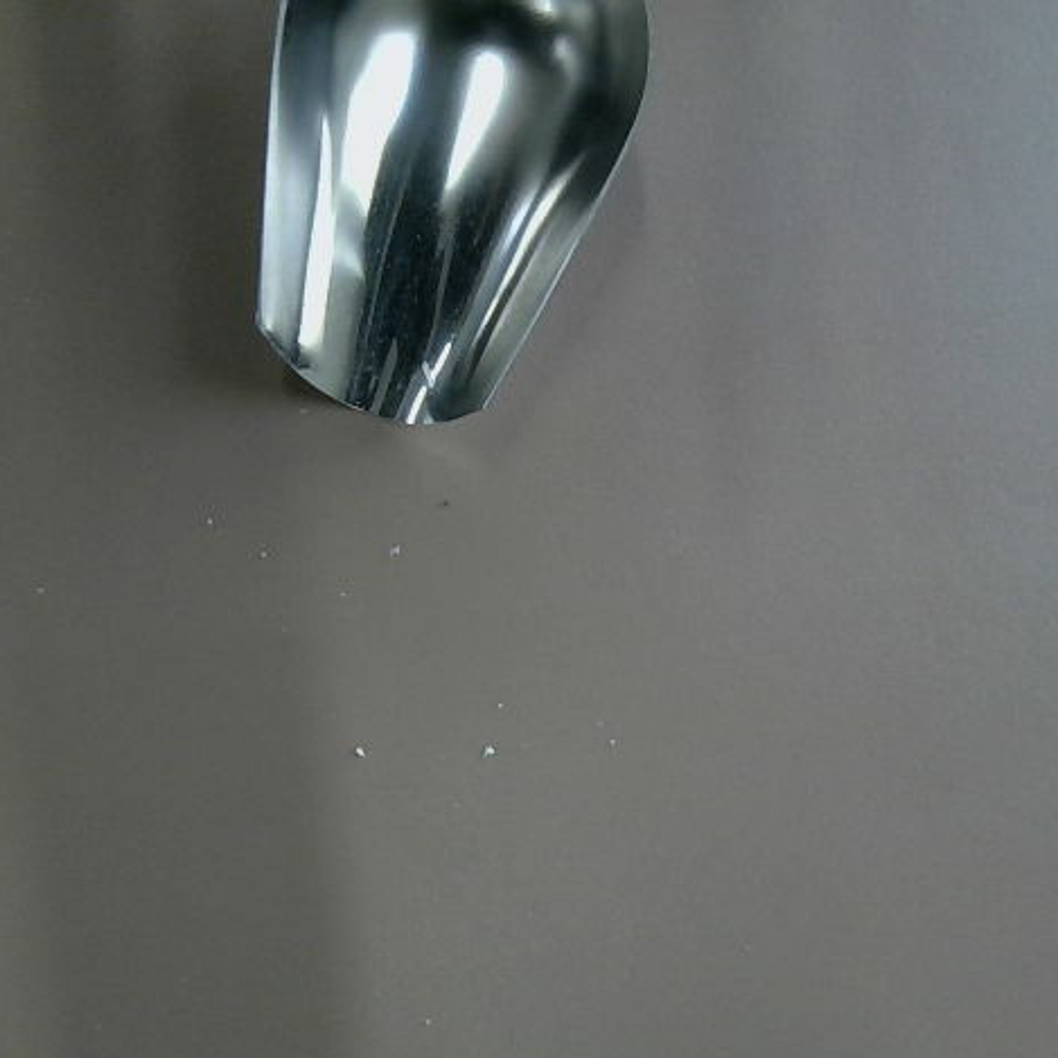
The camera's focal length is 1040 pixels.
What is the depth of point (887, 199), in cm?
31.7
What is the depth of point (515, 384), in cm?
31.5
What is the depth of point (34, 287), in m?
0.307
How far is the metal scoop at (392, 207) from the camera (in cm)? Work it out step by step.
Real span ≈ 8.8 cm
Edges: (263, 203), (592, 215)
Span in the image = sqrt((592 - 263)^2 + (215 - 203)^2) = 329 px
Depth = focal length * real span / span in the image = 1040 * 8.8 / 329 = 27.8 cm
